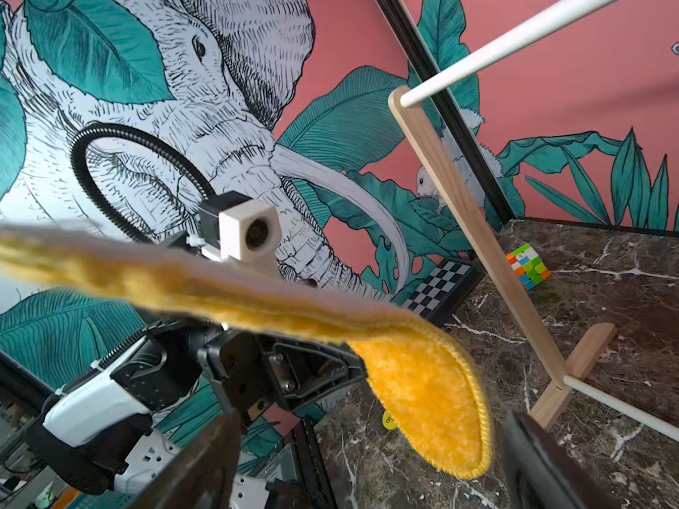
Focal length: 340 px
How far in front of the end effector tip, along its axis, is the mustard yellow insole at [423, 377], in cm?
5.7 cm forward.
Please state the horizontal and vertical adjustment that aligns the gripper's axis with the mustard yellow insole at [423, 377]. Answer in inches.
It's 1.1 in to the right and 1.8 in down in the gripper's frame.
